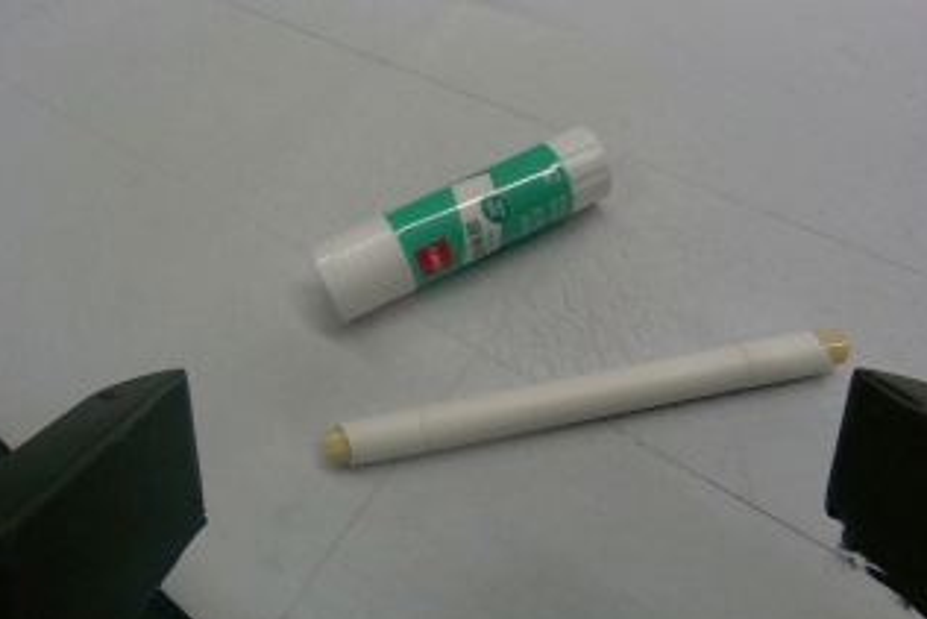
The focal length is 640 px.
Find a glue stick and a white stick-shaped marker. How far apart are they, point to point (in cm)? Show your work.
Glue stick: at (418, 242), depth ≈ 19.4 cm
White stick-shaped marker: at (799, 356), depth ≈ 17.6 cm
Offset in the image plane ≈ 11.2 cm
Depth offset = 19.4 - 17.6 = 1.8 cm
Distance = sqrt(offset in the image plane^2 + depth offset^2) = sqrt(11.2^2 + 1.8^2) = 11.3 cm
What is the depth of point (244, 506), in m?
0.19
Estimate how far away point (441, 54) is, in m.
0.27
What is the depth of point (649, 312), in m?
0.20
